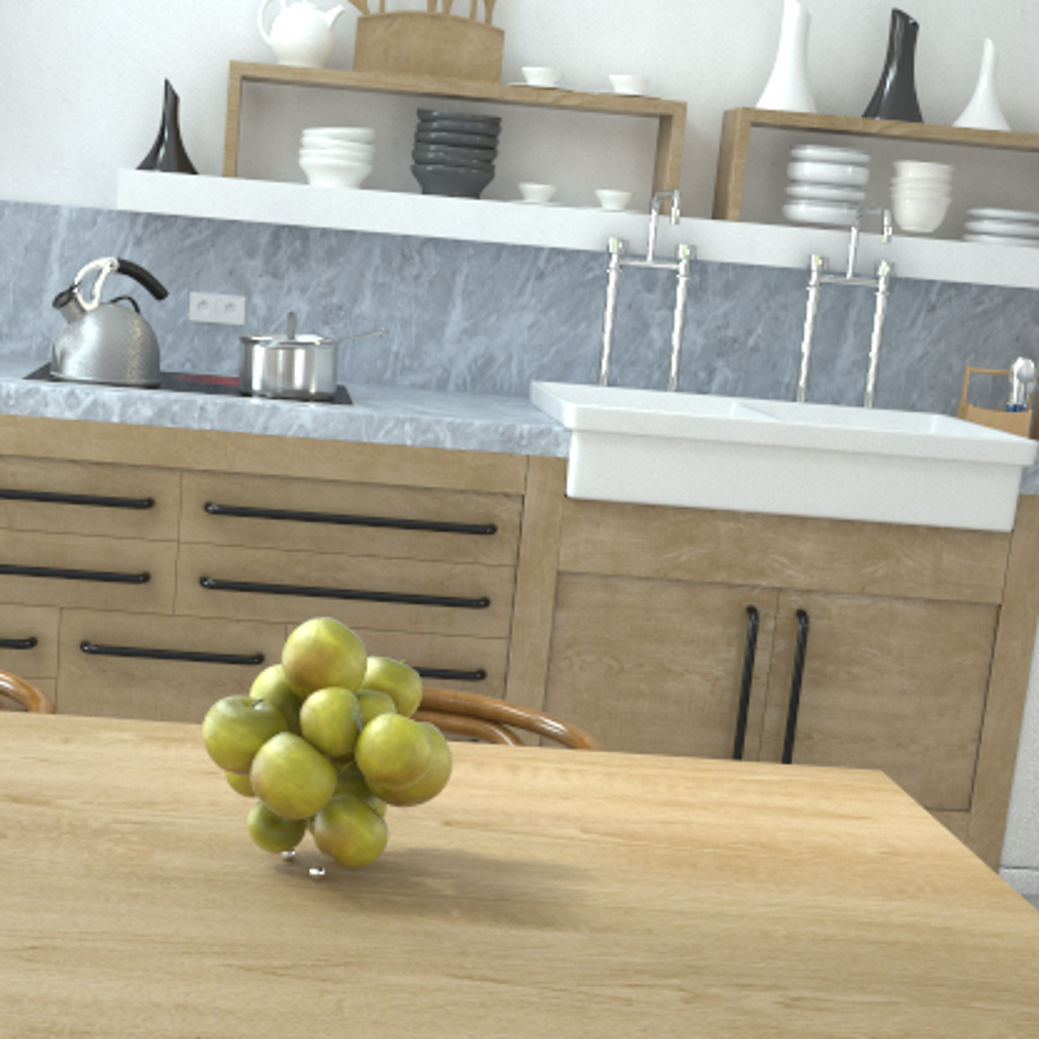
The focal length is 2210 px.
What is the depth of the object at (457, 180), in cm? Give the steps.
Edges: (411, 173), (493, 173)
True span ≈ 19.8 cm
Apparent span = 493 - 411 = 82 px
Depth = focal length · true span / apparent span = 2210 · 19.8 / 82 = 533.6 cm
